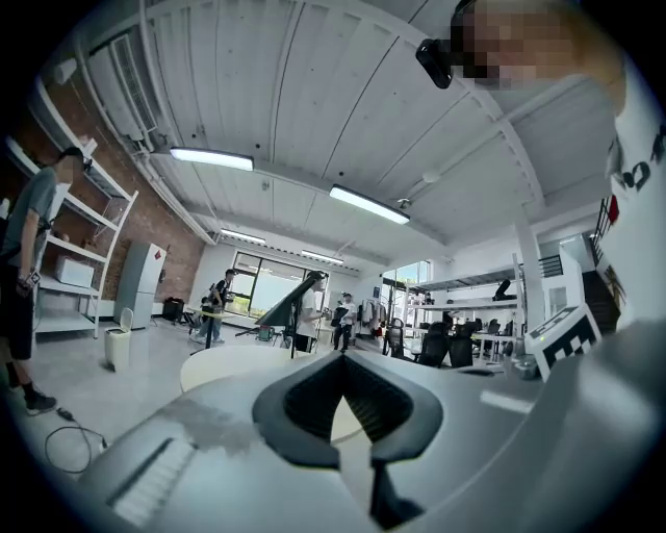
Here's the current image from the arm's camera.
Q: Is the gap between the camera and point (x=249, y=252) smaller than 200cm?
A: No
